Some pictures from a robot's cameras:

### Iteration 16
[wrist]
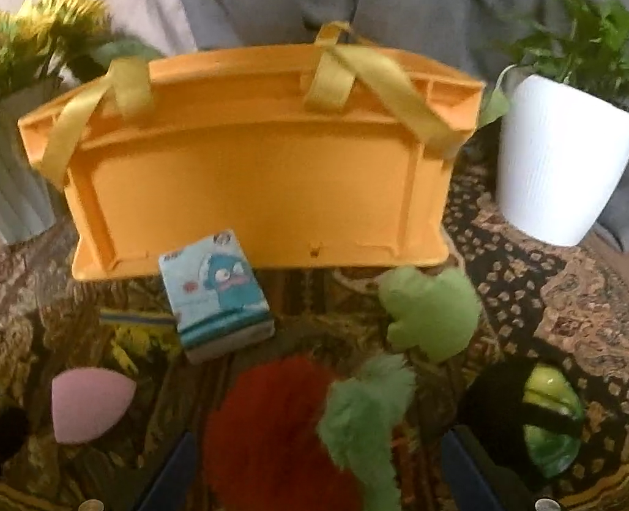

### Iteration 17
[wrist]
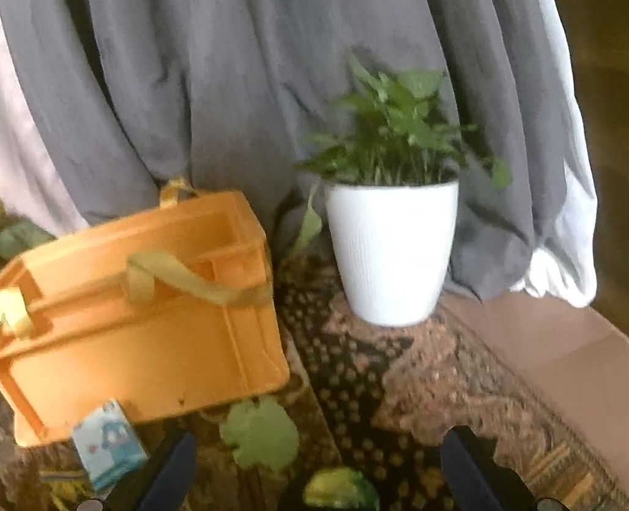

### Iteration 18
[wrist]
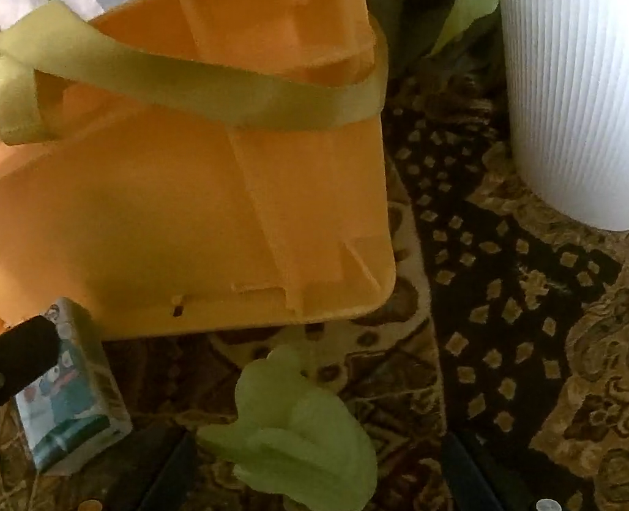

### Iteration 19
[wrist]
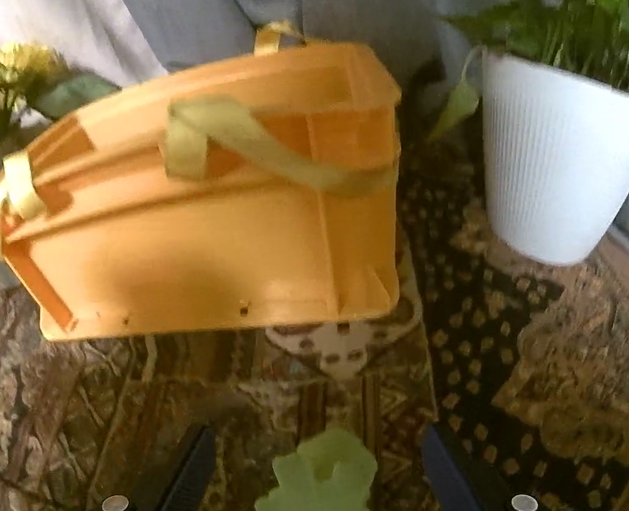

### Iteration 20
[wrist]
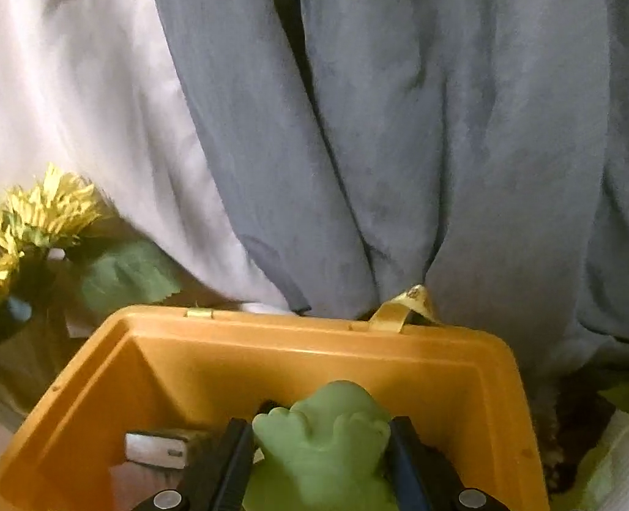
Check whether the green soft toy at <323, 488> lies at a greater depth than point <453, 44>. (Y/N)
N

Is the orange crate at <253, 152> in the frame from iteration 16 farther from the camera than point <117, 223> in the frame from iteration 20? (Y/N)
N

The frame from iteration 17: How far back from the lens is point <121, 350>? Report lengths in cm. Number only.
26.4

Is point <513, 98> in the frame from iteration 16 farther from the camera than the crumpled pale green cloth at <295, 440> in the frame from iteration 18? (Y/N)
Y

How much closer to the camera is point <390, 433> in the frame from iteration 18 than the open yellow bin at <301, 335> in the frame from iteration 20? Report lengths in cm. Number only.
11.5

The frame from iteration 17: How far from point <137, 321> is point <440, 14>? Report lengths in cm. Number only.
42.4

